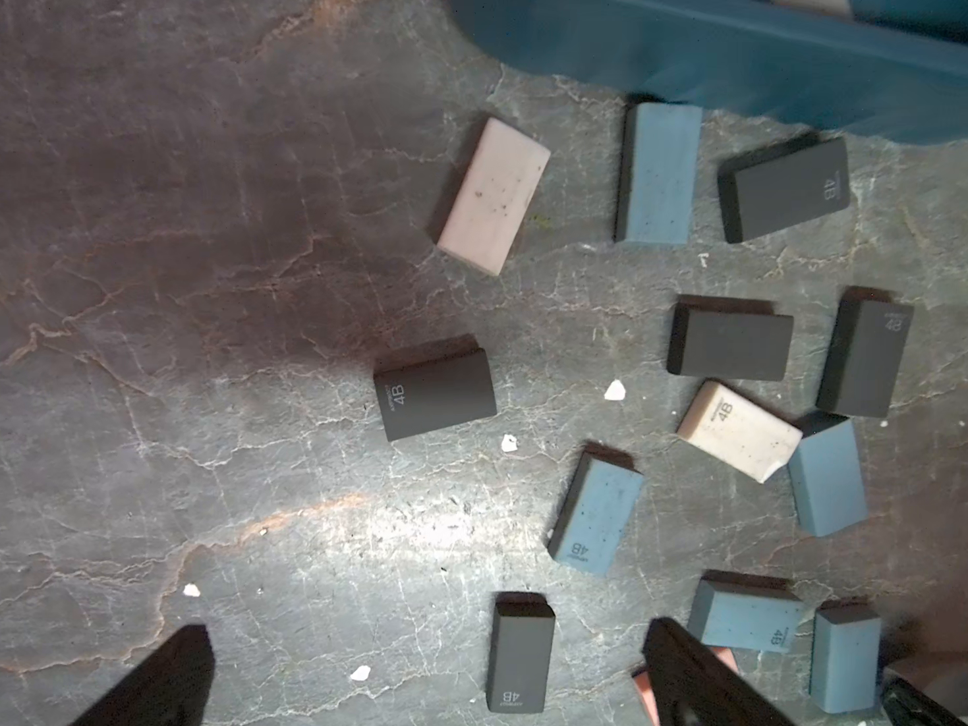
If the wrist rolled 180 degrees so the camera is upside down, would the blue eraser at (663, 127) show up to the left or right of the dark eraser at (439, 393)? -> left
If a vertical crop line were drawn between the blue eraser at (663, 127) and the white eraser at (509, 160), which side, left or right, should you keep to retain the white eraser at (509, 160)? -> left
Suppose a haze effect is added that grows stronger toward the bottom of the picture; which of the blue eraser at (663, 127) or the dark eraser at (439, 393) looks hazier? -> the dark eraser
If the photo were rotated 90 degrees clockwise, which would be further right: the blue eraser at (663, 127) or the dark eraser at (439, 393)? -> the blue eraser
